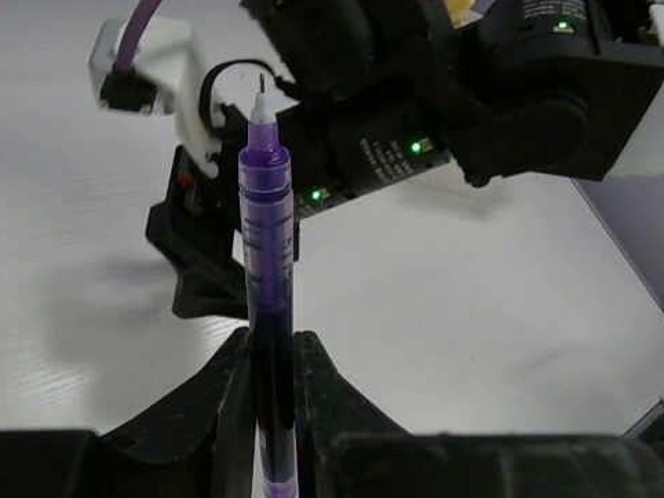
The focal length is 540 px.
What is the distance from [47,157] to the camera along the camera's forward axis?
406 mm

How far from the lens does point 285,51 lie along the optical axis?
0.744 ft

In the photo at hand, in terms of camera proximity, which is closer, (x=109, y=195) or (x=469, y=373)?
(x=109, y=195)

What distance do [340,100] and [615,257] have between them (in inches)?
24.99

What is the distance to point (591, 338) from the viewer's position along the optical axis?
63.8cm

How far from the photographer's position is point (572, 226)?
29.15 inches

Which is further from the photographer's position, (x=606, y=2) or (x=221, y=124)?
(x=221, y=124)

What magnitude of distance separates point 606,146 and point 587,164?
0.011 metres

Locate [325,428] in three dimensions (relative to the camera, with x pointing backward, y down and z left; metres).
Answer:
(-0.079, 0.027, 0.001)

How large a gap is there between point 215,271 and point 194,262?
0.012m

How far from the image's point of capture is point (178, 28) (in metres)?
0.252

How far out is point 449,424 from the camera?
473 mm

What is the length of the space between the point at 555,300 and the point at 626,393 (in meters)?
0.129

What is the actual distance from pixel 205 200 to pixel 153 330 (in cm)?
15.2

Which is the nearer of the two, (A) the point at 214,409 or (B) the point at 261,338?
(A) the point at 214,409

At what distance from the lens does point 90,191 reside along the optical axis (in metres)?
0.410

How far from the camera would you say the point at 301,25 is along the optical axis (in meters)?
0.216

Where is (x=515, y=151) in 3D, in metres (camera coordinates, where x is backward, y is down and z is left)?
(-0.230, -0.040, -0.076)

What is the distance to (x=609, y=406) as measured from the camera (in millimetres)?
595

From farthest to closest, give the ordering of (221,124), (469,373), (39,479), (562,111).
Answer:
(469,373)
(221,124)
(562,111)
(39,479)

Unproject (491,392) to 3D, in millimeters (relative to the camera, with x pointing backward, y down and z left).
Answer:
(-517, 137, -151)

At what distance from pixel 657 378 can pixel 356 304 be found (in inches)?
16.87

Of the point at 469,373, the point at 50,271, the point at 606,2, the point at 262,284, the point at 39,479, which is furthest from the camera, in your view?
the point at 469,373
